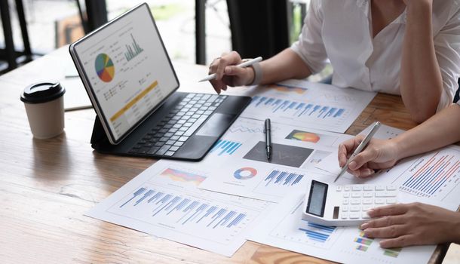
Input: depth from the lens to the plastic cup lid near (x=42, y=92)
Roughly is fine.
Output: 1.7 metres.
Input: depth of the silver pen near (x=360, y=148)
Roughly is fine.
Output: 1.6 metres.
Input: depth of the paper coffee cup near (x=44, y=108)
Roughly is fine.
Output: 1.7 metres.
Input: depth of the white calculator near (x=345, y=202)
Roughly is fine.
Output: 1.5 metres.
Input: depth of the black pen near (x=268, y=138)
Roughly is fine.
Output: 1.7 metres.
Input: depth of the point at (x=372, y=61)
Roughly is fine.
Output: 1.9 metres.
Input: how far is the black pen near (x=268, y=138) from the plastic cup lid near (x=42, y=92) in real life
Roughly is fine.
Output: 0.4 metres.
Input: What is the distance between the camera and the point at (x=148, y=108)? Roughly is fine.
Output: 1.8 metres.
